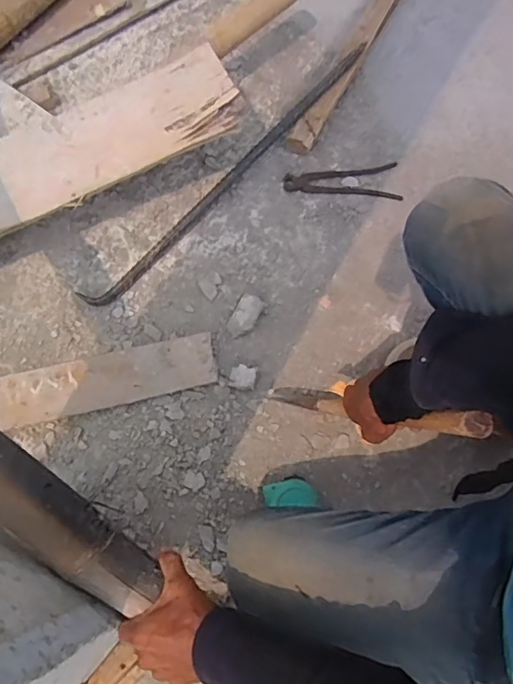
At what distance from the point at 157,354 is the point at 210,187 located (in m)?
0.342

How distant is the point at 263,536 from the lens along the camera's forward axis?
0.598 m

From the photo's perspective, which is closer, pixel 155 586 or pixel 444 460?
pixel 155 586

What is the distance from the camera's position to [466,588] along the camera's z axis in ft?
1.685

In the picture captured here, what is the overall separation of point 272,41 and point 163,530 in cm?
94.1

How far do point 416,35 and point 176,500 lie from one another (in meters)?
1.013

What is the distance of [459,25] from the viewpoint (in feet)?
3.574

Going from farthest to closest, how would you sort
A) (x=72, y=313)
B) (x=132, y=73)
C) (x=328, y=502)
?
1. (x=132, y=73)
2. (x=72, y=313)
3. (x=328, y=502)

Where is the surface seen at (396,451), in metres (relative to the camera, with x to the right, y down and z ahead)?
(0.218, 0.170, 0.818)

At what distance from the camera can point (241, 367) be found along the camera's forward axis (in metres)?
0.823

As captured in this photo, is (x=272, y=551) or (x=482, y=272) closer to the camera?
(x=482, y=272)

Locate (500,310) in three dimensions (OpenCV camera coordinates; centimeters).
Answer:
(23.5, -3.0, 50.6)

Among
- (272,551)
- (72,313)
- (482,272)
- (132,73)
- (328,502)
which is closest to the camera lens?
(482,272)

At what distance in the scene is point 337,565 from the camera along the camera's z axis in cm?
55.7

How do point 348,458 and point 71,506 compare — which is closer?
point 71,506

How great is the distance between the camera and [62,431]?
81.8 centimetres

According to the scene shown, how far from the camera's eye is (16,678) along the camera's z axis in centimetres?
33.8

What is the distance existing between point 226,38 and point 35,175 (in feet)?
1.325

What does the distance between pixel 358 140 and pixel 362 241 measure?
216mm

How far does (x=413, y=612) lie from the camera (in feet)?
1.686

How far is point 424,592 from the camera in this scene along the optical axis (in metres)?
0.519

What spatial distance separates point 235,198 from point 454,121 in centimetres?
46.4

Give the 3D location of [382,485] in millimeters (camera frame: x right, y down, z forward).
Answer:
(191, 217, 795)
